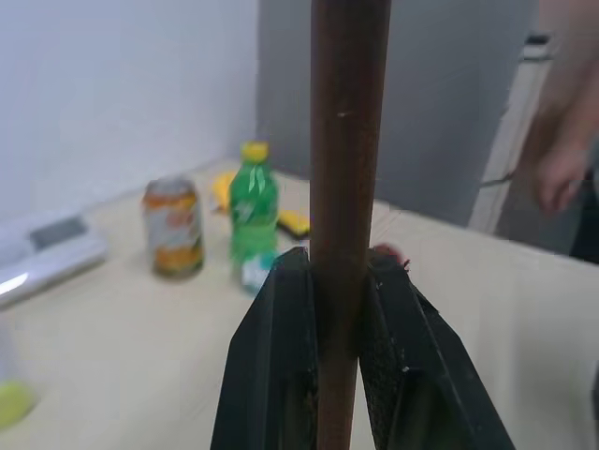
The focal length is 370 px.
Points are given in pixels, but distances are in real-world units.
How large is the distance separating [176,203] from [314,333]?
0.38 m

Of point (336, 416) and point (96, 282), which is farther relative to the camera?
point (96, 282)

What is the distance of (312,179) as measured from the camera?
2.98 inches

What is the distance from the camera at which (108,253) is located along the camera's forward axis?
0.51 meters

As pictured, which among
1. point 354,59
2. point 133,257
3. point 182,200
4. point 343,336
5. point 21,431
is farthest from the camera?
point 133,257

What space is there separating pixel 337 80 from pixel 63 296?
0.47 m

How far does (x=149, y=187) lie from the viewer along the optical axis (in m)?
0.43

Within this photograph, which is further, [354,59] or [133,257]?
[133,257]

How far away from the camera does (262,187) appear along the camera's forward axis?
441mm

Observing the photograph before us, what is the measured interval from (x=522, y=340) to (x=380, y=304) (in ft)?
1.40

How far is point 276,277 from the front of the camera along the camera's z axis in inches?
3.13

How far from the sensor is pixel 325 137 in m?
0.07

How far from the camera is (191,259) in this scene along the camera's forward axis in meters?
0.46

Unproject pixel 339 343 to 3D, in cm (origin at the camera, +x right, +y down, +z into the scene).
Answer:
(0.9, 2.7, 8.5)

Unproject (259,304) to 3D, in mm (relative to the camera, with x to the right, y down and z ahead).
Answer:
(-8, 15, 75)

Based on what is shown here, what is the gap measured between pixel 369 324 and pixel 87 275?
0.48 metres

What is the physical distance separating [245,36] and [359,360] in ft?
2.86

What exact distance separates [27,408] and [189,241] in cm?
21.6

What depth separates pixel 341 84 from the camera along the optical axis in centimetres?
6.6

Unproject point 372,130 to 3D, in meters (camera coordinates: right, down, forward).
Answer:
(0.014, -0.018, 0.070)

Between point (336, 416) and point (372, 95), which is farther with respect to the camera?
point (336, 416)

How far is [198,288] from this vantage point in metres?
0.46

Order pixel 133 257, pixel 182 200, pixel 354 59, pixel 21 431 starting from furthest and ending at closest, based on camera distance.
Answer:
pixel 133 257 → pixel 182 200 → pixel 21 431 → pixel 354 59
